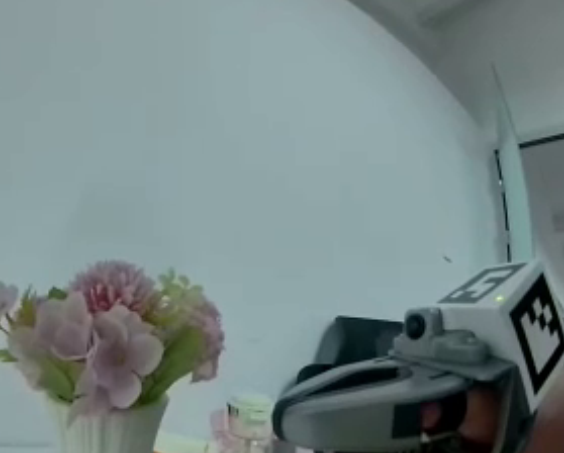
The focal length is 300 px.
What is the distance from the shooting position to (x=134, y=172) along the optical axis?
23.99 inches

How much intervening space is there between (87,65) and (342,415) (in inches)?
31.65

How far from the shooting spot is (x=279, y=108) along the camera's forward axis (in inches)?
36.64

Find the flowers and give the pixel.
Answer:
[104, 344]

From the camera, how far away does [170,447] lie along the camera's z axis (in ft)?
1.382

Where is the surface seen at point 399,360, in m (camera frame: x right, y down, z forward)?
(0.089, 0.088, 0.216)

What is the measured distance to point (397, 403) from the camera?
0.488 feet

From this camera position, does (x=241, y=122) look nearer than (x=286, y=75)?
Yes

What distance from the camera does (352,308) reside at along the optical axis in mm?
927

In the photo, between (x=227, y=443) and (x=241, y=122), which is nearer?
(x=227, y=443)

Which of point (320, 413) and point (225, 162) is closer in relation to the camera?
point (320, 413)

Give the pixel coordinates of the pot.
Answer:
(108, 447)

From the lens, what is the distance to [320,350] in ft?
2.676

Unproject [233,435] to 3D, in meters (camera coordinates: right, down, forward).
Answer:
(-0.046, 0.278, 0.352)

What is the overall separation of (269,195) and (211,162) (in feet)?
0.554

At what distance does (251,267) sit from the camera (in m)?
0.730

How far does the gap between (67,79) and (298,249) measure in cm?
67.6

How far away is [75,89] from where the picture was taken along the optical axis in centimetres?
58.0

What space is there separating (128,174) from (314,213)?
1.643ft
